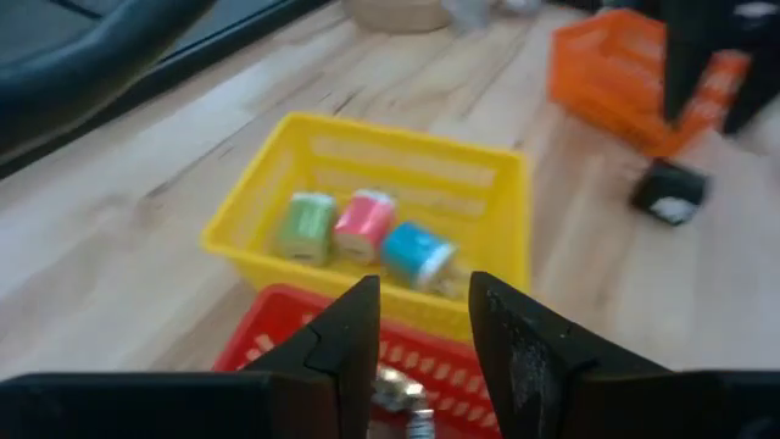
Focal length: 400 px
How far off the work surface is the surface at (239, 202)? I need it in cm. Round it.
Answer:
5 centimeters
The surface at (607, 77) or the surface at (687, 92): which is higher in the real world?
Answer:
the surface at (687, 92)
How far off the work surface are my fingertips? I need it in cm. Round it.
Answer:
11 centimeters
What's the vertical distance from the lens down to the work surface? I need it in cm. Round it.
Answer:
21 centimeters
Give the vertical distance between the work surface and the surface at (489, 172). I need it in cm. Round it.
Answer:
4 centimeters
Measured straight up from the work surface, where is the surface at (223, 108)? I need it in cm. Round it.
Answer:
0 centimeters
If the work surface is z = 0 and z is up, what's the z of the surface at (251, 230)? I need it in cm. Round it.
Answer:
4 centimeters
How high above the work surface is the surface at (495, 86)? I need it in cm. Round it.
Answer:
0 centimeters
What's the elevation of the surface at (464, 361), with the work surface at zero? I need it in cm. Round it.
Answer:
5 centimeters
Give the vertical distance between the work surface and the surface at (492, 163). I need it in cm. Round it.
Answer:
5 centimeters
